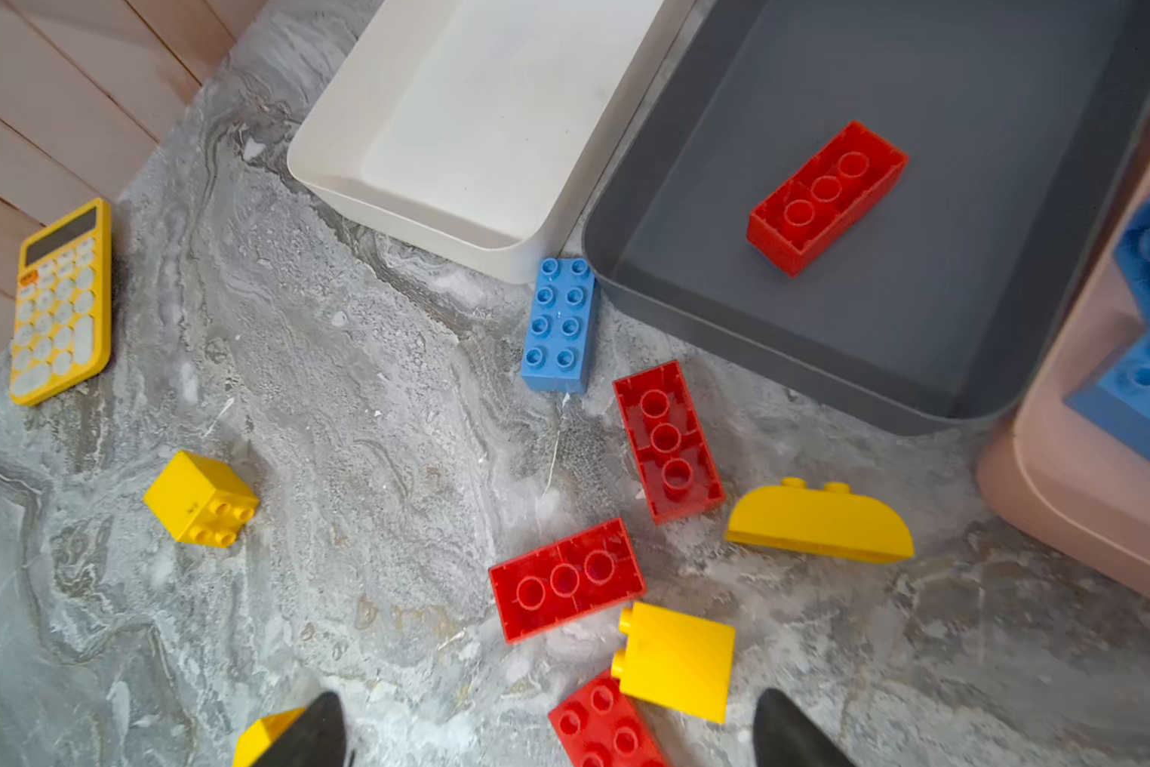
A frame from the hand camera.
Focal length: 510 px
The span of the blue lego located at (560, 324) from edge to edge is 3 cm.
From one end to the other, the blue lego located at (560, 324) is roughly 7 cm.
The camera is separated from the blue lego located at (560, 324) by 25 cm.
From where the picture was taken, the grey tray located at (1007, 82) is about 25 cm away.
